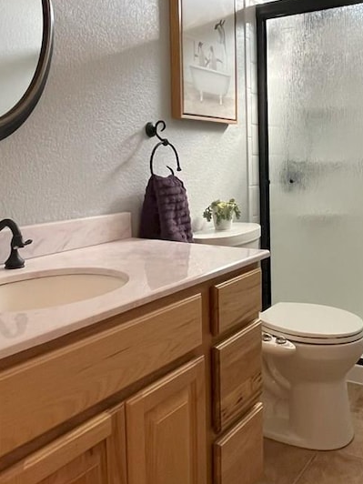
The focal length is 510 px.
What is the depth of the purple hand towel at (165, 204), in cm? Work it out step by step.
Edges: (172, 174), (172, 241)
Physical span ≈ 23.9 cm
Apparent span = 241 - 174 = 67 px
Depth = focal length * physical span / apparent span = 510 * 23.9 / 67 = 181.9 cm
